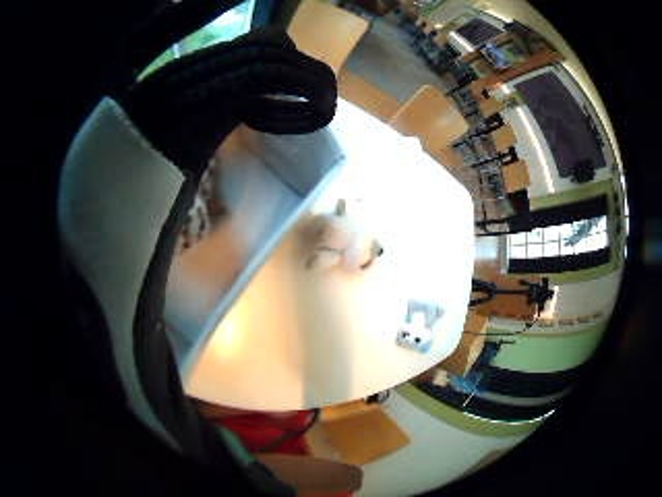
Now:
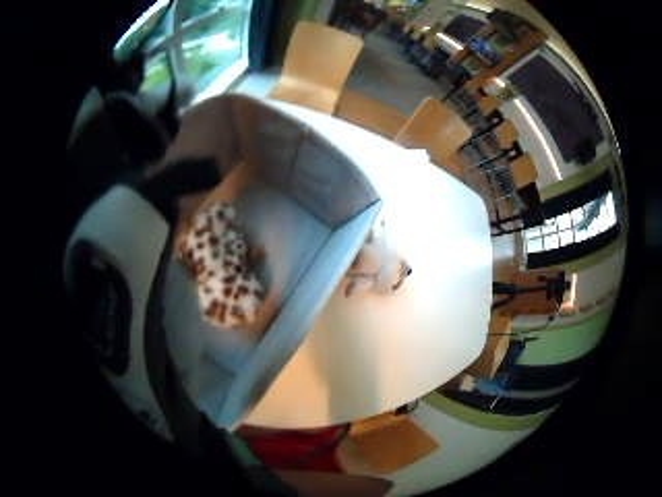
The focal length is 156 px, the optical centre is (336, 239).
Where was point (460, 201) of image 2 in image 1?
[446, 192]
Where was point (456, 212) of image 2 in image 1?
[440, 202]
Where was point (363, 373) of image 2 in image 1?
[326, 354]
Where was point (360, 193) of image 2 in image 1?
[327, 153]
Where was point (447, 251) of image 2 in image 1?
[426, 239]
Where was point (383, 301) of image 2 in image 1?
[350, 279]
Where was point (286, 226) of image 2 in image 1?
[254, 191]
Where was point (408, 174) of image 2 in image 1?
[394, 156]
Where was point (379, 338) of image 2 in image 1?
[346, 319]
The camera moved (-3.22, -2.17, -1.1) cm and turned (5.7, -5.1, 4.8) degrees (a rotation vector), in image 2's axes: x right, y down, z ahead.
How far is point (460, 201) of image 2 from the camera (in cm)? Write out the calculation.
Match in image 1: (446, 192)
Lens distortion: too large to triangulate
Depth by eye ≈ 51.8 cm
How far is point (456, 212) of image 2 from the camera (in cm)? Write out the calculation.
Match in image 1: (440, 202)
Lens distortion: too large to triangulate
Depth by eye ≈ 48.7 cm
